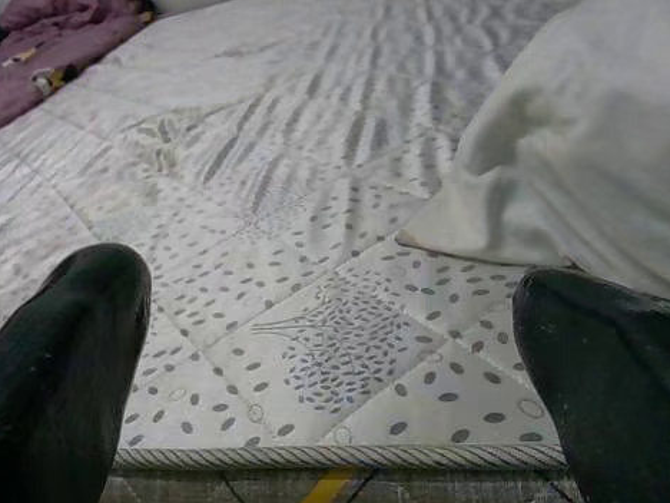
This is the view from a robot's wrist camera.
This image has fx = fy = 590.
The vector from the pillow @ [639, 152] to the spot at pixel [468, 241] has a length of 112 millimeters.
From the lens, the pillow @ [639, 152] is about 266 millimeters away.
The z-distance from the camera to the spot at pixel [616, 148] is 275 millimeters.
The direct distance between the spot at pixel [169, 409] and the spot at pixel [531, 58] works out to 272 millimeters.
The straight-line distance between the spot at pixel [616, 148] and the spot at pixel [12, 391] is 277 millimeters.
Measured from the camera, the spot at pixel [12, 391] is 59 millimeters away.
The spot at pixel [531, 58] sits 317 millimeters from the camera.
